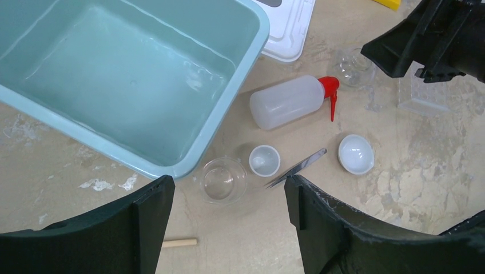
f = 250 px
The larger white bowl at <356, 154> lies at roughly 40.3 centimetres from the camera.
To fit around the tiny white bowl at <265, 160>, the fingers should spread 4.4 centimetres.
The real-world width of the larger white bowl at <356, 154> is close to 6.6 centimetres.
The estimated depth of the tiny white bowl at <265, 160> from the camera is 35.4 centimetres.
